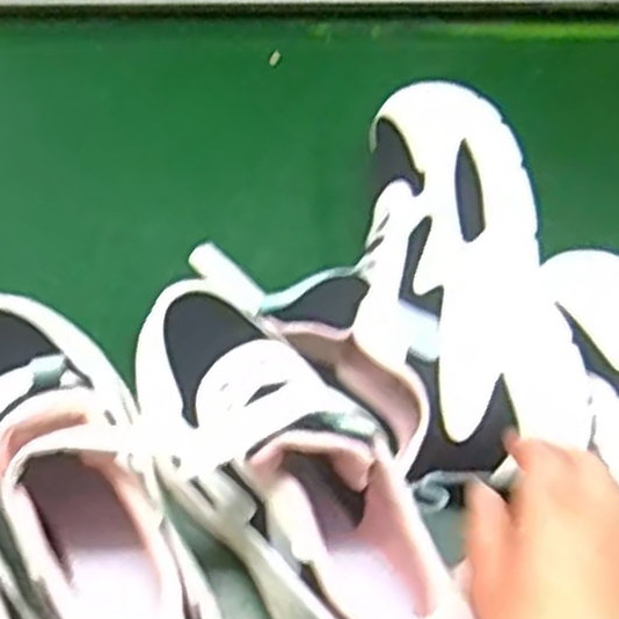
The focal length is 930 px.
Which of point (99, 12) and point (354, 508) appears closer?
point (354, 508)

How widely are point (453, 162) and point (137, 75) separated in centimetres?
25.4

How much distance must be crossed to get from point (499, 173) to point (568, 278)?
0.073 m

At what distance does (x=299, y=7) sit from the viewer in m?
0.743

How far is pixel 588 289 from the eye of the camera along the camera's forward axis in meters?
0.546

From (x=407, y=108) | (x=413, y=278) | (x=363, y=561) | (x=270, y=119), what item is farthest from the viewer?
(x=270, y=119)

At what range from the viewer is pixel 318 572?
0.444m

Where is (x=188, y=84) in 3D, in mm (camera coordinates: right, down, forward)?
(-90, -163, 705)

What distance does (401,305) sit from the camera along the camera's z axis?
0.548 meters

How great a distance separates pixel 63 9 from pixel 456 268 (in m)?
0.360

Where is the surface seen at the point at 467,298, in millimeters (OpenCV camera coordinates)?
(88, -4, 543)

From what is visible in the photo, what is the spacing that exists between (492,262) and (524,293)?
0.025 meters

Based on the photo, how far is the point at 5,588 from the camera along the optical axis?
16.96 inches

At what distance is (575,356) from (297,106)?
11.73 inches

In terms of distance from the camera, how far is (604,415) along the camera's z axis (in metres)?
0.517

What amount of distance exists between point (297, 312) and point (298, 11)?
28.9 centimetres

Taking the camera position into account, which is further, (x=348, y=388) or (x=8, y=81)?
(x=8, y=81)

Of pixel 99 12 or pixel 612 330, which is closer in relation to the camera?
pixel 612 330

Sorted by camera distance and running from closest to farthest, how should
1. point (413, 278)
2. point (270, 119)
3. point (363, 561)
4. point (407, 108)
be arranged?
point (363, 561) < point (413, 278) < point (407, 108) < point (270, 119)

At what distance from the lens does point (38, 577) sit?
0.435m

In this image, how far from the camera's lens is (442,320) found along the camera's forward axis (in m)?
0.537

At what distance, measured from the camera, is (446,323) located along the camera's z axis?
1.760ft

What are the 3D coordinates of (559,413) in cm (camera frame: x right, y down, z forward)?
(13.4, 5.8, 52.0)
